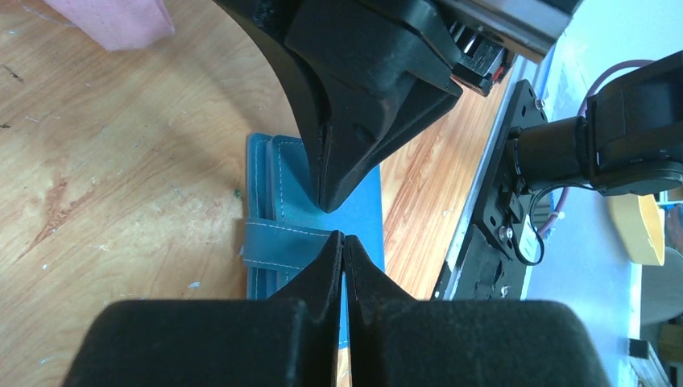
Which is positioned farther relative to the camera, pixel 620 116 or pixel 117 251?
pixel 620 116

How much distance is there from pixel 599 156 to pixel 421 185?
5.70 inches

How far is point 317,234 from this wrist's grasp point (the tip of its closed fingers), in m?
0.02

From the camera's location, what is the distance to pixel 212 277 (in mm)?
152

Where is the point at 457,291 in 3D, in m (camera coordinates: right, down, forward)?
(0.087, 0.075, 0.274)

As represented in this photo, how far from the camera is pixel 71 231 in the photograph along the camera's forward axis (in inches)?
4.81

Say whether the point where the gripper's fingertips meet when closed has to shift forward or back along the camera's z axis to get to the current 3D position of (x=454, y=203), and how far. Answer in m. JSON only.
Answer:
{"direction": "forward", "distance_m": 0.133}

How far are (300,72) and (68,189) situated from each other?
98 millimetres

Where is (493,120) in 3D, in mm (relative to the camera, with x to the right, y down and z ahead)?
(143, -75, 341)

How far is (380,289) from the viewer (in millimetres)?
87

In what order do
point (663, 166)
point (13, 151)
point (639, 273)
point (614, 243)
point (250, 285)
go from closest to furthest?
1. point (13, 151)
2. point (250, 285)
3. point (663, 166)
4. point (614, 243)
5. point (639, 273)

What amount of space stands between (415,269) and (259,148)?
137 millimetres

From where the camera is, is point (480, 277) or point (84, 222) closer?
point (84, 222)

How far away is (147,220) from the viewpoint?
5.45 inches

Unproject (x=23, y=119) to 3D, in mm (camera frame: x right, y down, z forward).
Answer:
(-110, -26, 117)

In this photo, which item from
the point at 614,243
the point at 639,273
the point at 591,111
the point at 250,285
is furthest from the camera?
the point at 639,273

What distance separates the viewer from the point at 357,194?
0.19 metres

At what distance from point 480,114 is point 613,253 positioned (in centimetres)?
44.0

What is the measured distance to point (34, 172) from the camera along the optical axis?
0.386ft

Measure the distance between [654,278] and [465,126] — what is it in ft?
3.89

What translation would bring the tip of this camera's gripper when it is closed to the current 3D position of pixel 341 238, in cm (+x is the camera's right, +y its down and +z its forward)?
(-0.2, -0.2, -0.9)

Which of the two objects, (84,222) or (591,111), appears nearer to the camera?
(84,222)

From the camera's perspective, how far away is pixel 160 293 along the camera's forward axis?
139mm

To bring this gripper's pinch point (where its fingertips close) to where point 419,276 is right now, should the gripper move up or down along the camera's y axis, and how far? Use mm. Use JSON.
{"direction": "down", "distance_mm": 37}

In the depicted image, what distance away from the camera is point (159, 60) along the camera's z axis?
14.7 cm

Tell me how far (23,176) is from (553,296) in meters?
0.46

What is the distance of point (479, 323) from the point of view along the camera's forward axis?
0.03 m
